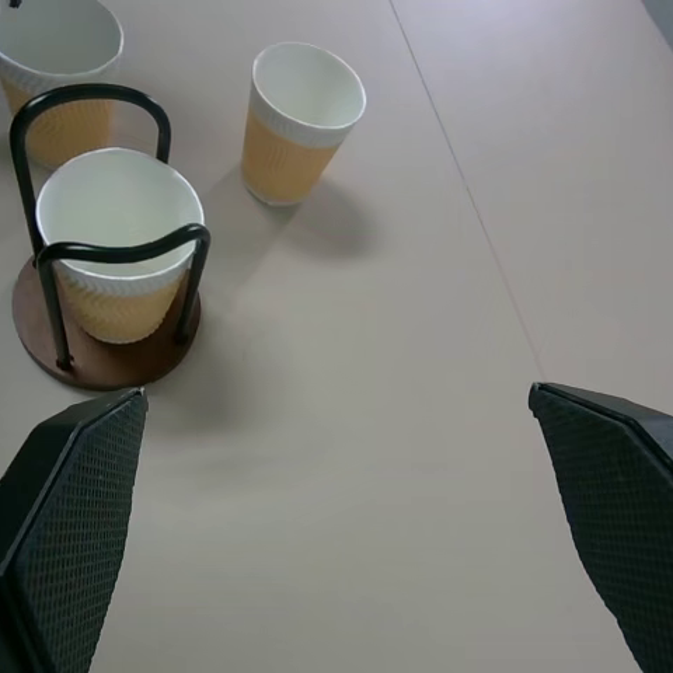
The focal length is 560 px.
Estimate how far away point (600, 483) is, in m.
0.08
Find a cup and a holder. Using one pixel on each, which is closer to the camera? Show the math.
Cup: at (309, 98), depth: about 36.7 cm
Holder: at (104, 365), depth: about 30.7 cm
Comparison: 30.7 < 36.7
Answer: holder
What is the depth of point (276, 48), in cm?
33.7
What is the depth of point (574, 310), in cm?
44.3
